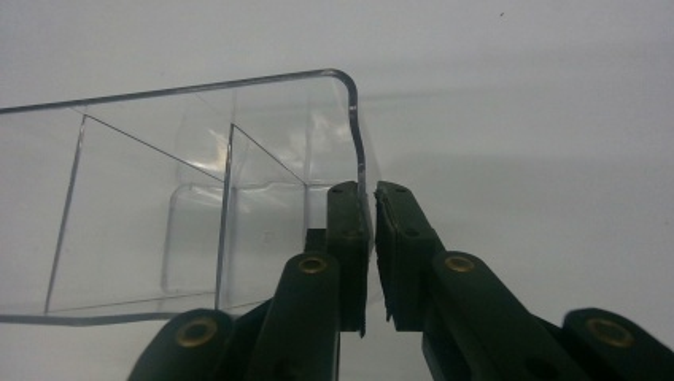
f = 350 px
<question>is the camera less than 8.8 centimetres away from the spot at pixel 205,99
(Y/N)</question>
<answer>N</answer>
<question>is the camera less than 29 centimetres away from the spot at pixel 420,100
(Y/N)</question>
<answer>Y</answer>
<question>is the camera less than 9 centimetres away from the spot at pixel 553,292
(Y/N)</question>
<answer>N</answer>
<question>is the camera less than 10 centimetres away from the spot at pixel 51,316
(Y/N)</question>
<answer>N</answer>
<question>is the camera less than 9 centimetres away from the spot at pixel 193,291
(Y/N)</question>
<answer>N</answer>
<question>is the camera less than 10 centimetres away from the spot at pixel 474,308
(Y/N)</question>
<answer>Y</answer>
